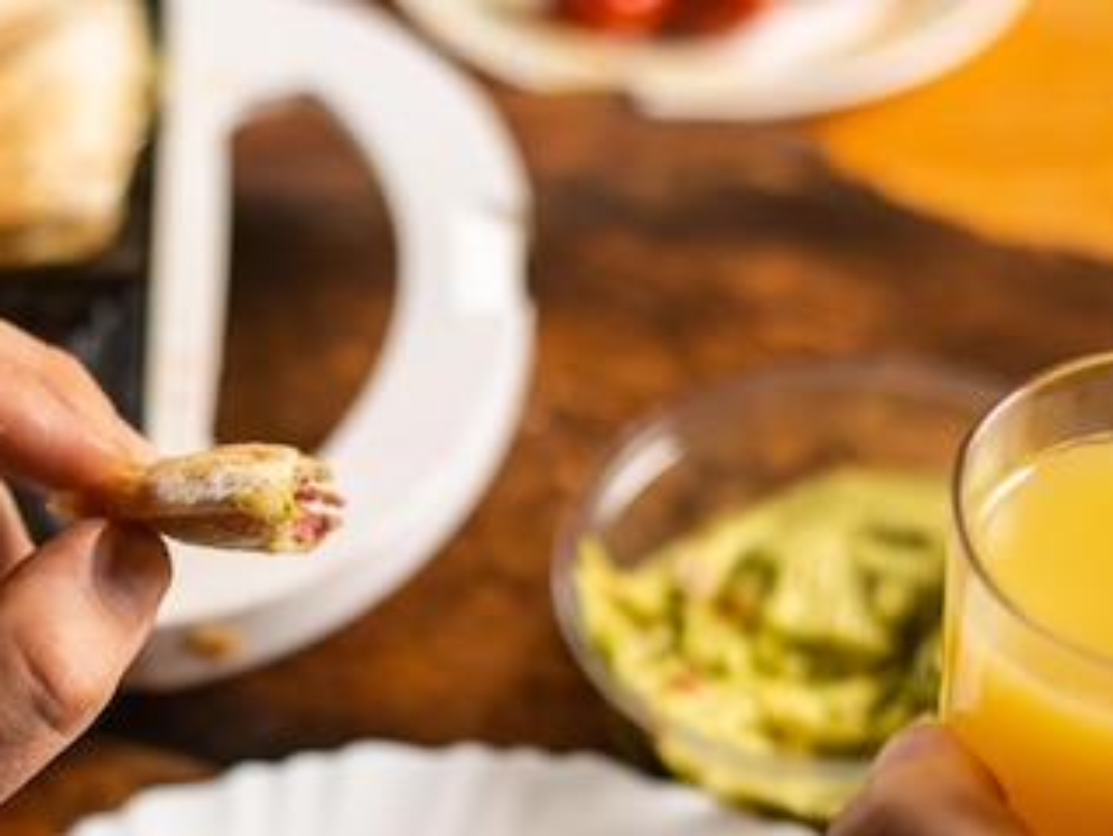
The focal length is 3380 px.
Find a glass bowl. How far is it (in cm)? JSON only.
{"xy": [771, 571], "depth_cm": 72.8}
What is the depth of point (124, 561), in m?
0.558
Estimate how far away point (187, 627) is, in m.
0.732
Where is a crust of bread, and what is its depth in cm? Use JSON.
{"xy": [222, 498], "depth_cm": 55.3}
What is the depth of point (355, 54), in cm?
88.0
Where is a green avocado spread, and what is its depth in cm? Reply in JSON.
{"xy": [785, 624], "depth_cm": 71.1}
